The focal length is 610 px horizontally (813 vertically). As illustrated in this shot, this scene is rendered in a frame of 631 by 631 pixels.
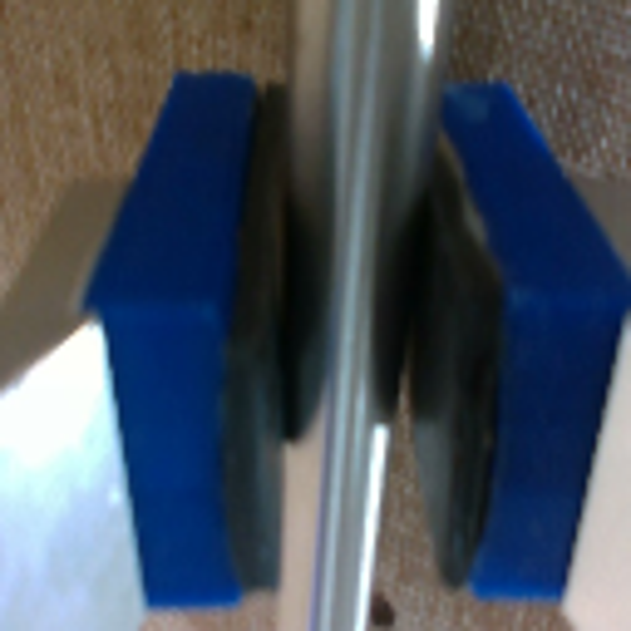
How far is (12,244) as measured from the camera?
311mm

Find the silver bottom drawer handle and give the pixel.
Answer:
(372, 150)

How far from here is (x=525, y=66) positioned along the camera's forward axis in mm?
235

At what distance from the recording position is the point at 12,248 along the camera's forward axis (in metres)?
0.31
